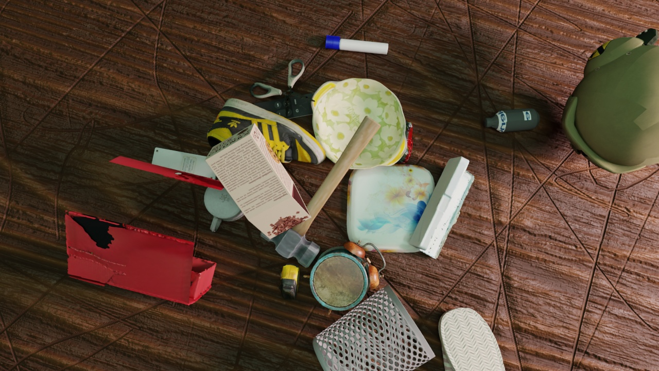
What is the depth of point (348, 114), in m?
0.953
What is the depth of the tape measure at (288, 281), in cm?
94.9
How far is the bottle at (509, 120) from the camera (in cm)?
100.0
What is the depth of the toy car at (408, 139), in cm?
99.1
